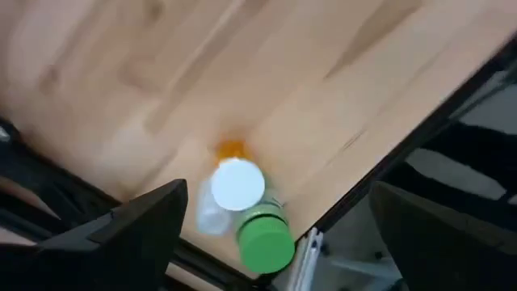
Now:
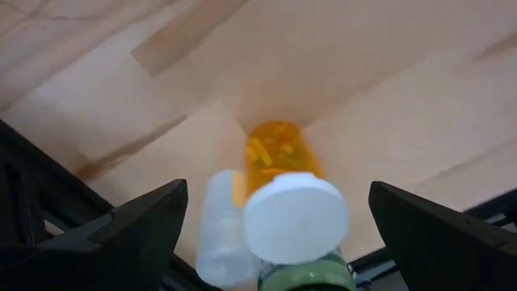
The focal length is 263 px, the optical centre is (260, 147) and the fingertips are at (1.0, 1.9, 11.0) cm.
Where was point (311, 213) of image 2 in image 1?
[243, 178]
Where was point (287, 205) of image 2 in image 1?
[229, 176]
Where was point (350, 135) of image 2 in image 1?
[274, 137]
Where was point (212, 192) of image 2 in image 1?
[201, 189]
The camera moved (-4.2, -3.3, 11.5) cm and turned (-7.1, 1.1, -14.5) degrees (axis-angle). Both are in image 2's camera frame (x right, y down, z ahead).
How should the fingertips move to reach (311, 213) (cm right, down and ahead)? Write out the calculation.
In image 1: (243, 178)
Lens distortion: small
Corrected for the turn = (243, 178) rotated by (7.1, -1.1, 14.5) degrees = (235, 140)
Parallax in x = 235 - 311 = -76 px
Pixels from centre = 235 - 260 = -25 px
Depth = (focal length × move right - pixels from centre × move ahead) / parallax = (263 × (-4.2) - (-25) × 11.5) / (-76) = (-1104.6 - (-287.5)) / (-76) = -817.1 / (-76) = 10.8 cm
Right of the camera = (x - centre x) × depth / focal length = (311 - 260) × 10.8 / 263 = 2.1 cm
Down from the camera = (y - centre y) × depth / focal length = (213 - 147) × 10.8 / 263 = 2.7 cm
From the fingertips = (right, down, depth) - fingertips = (2.1, 2.7, 10.8) - (1.0, 1.9, 11.0) = (1.1, 0.8, -0.2) cm
Between the fingers? yes
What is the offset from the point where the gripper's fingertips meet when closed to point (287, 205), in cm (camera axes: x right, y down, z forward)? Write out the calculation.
In image 1: (229, 176)
Lens distortion: small
Corrected for the turn = (229, 176) rotated by (7.1, -1.1, 14.5) degrees = (222, 134)
Parallax in y = 134 - 205 = -71 px
Pixels from centre = 134 - 147 = -13 px
Depth = (focal length × move down - pixels from centre × move ahead) / parallax = (263 × (-3.3) - (-13) × 11.5) / (-71) = (-867.9 - (-149.5)) / (-71) = -718.4 / (-71) = 10.1 cm
Right of the camera = (x - centre x) × depth / focal length = (287 - 260) × 10.1 / 263 = 1.0 cm
Down from the camera = (y - centre y) × depth / focal length = (205 - 147) × 10.1 / 263 = 2.2 cm
From the fingertips = (right, down, depth) - fingertips = (1.0, 2.2, 10.1) - (1.0, 1.9, 11.0) = (0.0, 0.3, -0.9) cm
Between the fingers? yes
